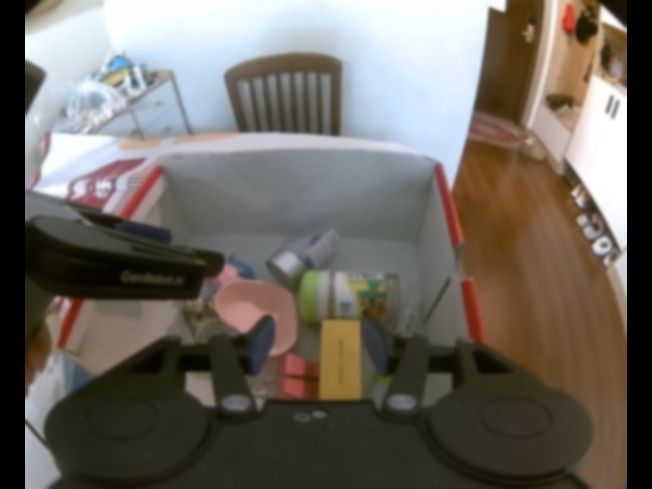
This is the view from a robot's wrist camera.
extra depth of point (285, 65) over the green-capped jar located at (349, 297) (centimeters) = 66.1
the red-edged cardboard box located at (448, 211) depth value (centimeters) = 18.7
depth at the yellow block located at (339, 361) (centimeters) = 19.7
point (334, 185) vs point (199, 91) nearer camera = point (334, 185)
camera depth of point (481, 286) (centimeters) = 112.7
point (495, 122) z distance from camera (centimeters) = 205.8
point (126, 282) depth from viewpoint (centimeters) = 8.8
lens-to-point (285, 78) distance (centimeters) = 94.8
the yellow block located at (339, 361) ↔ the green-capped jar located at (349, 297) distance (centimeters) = 5.1
